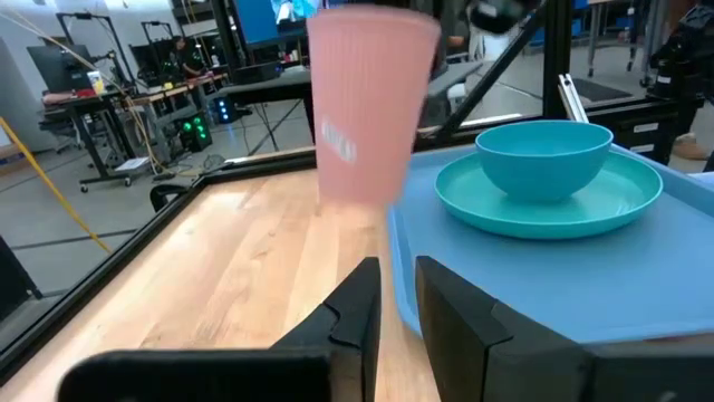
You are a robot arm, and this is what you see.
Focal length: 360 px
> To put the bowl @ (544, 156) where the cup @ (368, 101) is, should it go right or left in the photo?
Left.
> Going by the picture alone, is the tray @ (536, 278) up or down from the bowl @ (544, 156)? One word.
Down.
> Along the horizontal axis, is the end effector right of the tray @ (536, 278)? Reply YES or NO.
NO.
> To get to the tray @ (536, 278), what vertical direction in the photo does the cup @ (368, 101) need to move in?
Down.
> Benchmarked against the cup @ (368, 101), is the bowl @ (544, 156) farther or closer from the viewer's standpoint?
Farther.
